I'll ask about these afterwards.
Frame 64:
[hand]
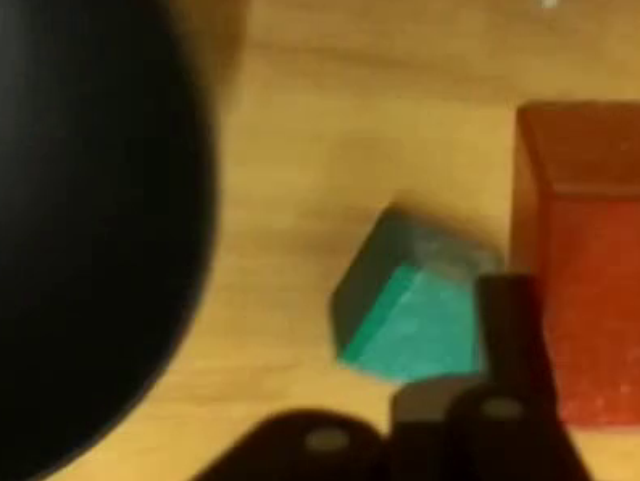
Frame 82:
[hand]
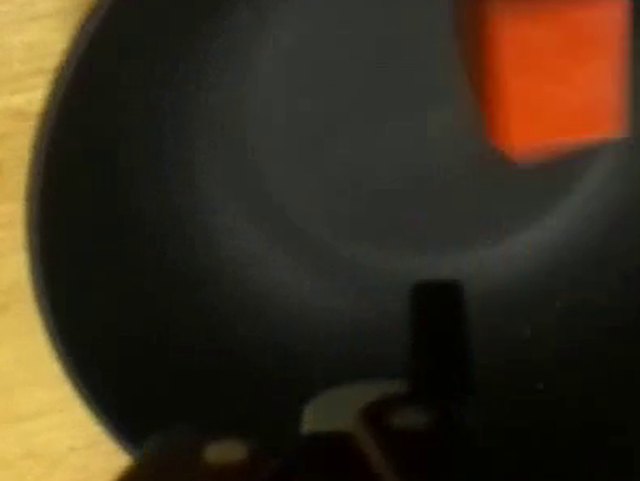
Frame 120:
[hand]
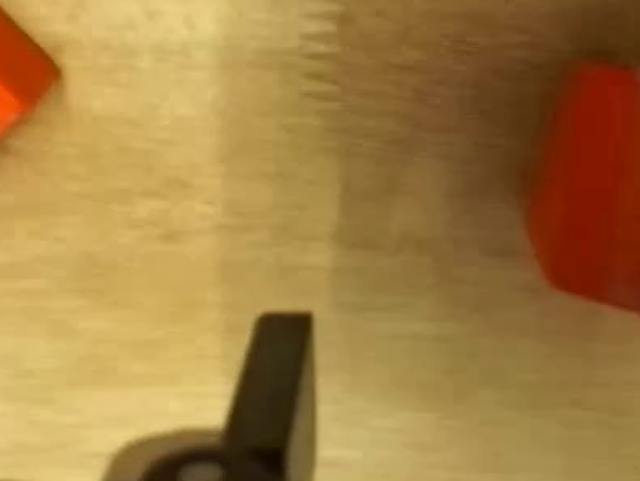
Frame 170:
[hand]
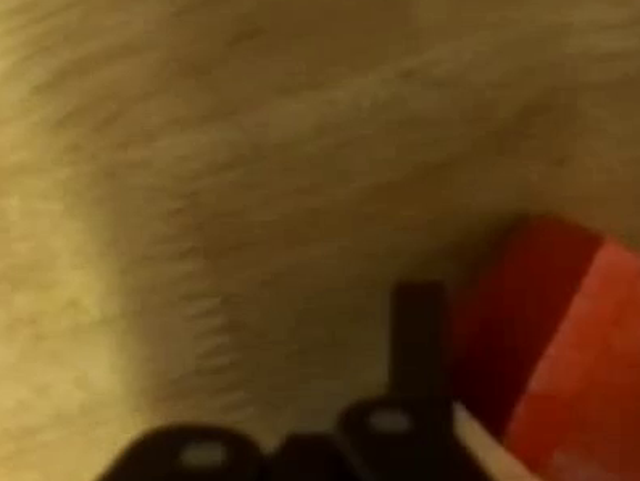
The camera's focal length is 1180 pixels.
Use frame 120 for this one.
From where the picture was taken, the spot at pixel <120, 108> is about 194 millimetres away.
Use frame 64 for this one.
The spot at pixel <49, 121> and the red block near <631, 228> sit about 146 millimetres from each other.
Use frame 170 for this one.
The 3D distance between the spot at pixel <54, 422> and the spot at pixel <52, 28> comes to 59 millimetres.
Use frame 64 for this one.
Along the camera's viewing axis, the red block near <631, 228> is 153 millimetres out.
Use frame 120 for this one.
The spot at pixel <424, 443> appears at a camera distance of 218 millimetres.
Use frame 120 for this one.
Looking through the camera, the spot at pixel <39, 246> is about 209 millimetres away.
